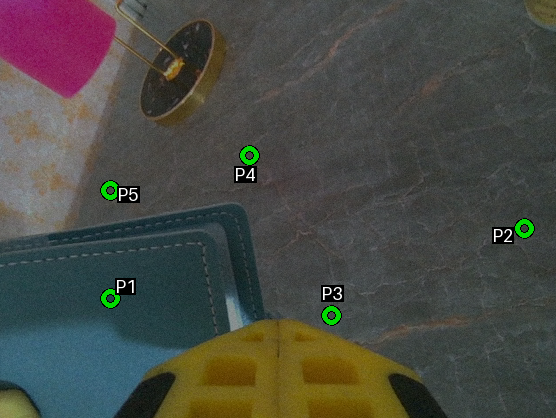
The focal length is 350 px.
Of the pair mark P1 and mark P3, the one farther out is mark P3.
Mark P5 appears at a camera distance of 0.516m.
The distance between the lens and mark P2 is 0.195m.
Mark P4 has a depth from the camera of 0.355m.
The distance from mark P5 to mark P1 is 0.474m.
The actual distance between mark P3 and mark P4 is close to 0.183m.
